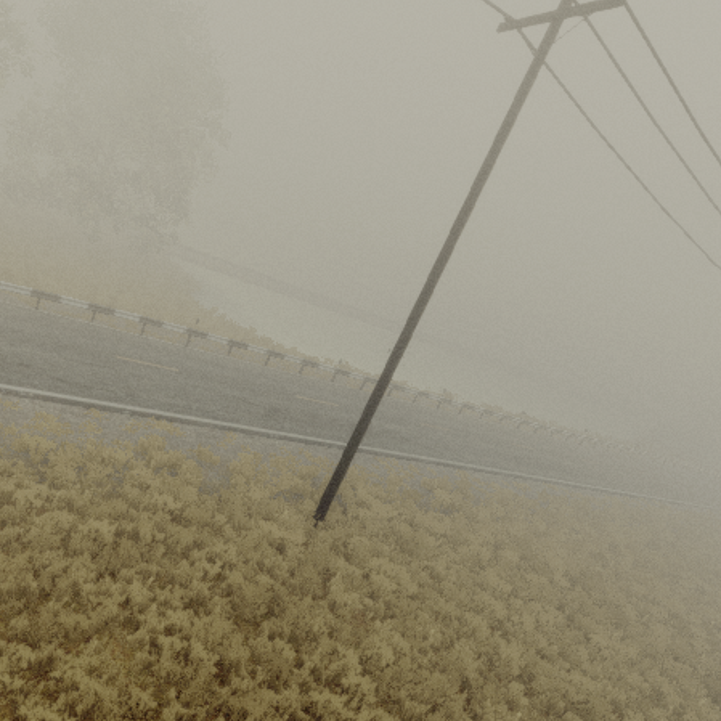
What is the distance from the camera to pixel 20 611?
6.85 meters

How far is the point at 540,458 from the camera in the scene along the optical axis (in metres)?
30.1

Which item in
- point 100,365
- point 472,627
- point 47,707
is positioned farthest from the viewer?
point 100,365

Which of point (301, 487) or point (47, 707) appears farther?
point (301, 487)

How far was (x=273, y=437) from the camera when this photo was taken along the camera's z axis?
1674 centimetres

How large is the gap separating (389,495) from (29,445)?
32.8 ft

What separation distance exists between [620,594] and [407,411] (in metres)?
13.0

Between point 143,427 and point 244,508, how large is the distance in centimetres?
416

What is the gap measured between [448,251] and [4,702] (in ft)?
35.0

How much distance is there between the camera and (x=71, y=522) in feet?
29.3

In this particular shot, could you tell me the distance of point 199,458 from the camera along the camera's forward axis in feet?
43.6

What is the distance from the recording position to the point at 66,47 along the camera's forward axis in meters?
29.7

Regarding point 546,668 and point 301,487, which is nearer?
point 546,668

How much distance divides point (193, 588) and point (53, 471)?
3.93m

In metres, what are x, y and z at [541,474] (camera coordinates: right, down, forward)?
(9.08, 5.90, 27.06)

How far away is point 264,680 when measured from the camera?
7.75 m

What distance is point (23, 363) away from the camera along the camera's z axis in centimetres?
1346

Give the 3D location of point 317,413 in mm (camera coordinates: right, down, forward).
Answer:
(-1826, 2165, 20427)

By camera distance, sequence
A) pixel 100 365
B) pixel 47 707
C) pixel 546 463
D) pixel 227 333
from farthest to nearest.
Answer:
pixel 546 463 > pixel 227 333 > pixel 100 365 > pixel 47 707
